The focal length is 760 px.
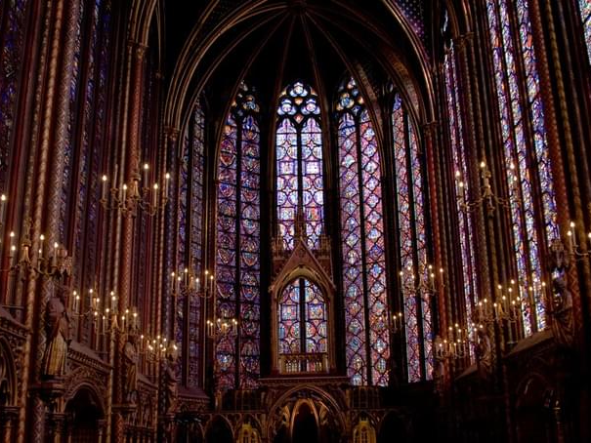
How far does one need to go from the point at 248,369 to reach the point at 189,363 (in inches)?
120

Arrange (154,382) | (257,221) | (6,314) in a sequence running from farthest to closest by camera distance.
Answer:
(257,221) → (154,382) → (6,314)

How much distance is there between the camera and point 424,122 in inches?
1193

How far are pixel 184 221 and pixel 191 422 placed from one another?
8.81m

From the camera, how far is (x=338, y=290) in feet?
112

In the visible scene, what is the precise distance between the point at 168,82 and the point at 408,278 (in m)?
12.8

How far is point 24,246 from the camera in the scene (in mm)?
13916

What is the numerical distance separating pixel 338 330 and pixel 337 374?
3814 mm

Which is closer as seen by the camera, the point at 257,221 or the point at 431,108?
the point at 431,108

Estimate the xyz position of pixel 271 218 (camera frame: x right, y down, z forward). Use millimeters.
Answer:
(-1144, -160, 35606)

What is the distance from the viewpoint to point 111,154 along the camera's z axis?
2266cm

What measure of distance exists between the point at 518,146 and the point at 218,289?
16.9 m

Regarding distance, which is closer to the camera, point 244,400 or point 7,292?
point 7,292

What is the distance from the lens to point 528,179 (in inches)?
794

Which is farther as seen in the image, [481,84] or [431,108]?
[431,108]

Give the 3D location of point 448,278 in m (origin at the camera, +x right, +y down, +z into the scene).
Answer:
(5.49, 2.05, 27.15)

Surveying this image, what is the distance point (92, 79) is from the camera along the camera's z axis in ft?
71.2

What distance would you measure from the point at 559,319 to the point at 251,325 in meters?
20.1

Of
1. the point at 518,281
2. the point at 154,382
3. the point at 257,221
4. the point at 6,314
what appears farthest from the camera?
the point at 257,221

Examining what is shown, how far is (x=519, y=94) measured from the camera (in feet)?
67.7

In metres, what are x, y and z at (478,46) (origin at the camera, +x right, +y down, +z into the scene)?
(5.76, -5.53, 23.90)

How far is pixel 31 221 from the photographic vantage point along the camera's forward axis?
14.9 meters

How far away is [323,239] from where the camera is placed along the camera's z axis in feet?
108
